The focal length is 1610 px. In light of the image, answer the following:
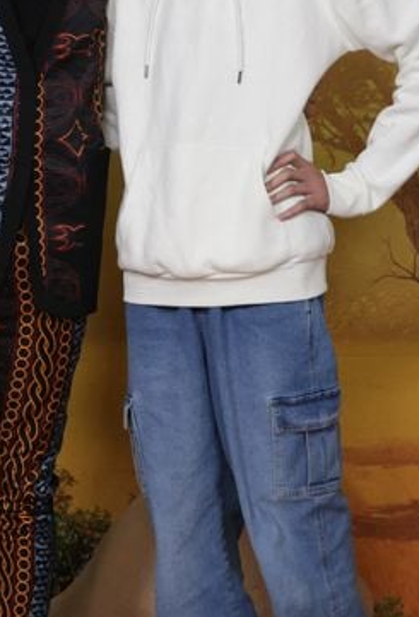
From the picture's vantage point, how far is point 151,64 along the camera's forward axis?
100 inches

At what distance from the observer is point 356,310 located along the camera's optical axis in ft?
11.8

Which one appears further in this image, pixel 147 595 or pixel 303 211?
pixel 147 595

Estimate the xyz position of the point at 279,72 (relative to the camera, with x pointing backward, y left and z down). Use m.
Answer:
(-2.49, -0.11, -0.36)

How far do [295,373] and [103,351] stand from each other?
1.11 meters

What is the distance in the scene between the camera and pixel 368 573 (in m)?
3.65

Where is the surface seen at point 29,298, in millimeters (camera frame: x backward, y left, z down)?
(-2610, 290, -16)

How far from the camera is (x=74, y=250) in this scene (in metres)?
2.62

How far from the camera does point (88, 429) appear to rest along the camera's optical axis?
3614 millimetres

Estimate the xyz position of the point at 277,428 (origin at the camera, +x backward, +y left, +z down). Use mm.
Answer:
(-2530, -104, 183)

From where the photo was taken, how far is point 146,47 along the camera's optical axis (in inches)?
101

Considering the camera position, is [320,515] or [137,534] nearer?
[320,515]

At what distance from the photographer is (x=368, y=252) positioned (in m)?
3.57

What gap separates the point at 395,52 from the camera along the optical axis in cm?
257

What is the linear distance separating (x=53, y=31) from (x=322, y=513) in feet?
2.87

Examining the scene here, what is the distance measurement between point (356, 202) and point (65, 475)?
49.9 inches

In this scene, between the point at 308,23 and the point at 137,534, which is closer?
the point at 308,23

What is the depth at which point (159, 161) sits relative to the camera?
2519 millimetres

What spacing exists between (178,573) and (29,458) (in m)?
0.31

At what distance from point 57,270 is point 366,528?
1309 millimetres

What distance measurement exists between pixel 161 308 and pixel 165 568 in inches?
17.5
